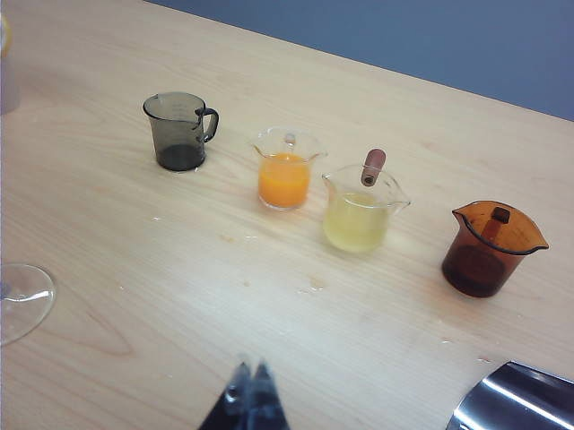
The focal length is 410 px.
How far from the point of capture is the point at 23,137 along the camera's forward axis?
17.46 inches

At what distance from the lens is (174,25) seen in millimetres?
724

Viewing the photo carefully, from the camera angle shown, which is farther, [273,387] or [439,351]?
[439,351]

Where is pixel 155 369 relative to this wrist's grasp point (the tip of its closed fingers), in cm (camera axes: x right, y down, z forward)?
(-8.1, 6.6, 17.5)

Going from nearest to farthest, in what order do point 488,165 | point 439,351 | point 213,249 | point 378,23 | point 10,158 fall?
point 439,351 < point 213,249 < point 10,158 < point 488,165 < point 378,23

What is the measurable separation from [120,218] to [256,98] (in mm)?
273

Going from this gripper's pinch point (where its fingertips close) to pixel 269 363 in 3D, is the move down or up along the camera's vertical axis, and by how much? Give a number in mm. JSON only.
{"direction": "down", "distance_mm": 66}

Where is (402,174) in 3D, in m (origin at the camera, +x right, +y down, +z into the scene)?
(0.124, -0.045, 0.461)

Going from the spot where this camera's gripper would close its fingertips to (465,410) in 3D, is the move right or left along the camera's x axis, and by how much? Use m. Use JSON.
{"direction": "right", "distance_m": 0.122}

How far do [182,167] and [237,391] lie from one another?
365 mm

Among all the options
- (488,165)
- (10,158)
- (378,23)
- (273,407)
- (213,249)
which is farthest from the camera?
(378,23)

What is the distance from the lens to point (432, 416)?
266mm

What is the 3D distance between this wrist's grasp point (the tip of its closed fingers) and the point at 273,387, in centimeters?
19.1

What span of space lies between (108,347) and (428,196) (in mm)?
331

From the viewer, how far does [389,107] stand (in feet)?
1.895

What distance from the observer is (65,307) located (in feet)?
0.977

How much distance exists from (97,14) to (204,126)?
0.428 m

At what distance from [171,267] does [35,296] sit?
0.098 m

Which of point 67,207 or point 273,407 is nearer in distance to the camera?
point 273,407

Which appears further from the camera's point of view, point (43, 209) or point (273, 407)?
point (43, 209)

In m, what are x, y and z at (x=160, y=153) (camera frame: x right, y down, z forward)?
(-0.135, -0.062, 0.418)

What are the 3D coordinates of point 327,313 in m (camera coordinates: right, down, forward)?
(0.028, 0.078, 0.316)

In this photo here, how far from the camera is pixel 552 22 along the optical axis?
54.1 cm

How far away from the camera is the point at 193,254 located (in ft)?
1.135

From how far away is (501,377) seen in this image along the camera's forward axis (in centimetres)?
27.1

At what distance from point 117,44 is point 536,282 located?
652 millimetres

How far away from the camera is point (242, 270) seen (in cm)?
33.9
